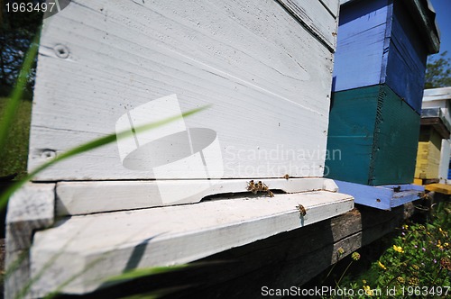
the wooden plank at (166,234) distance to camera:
24.0 cm.
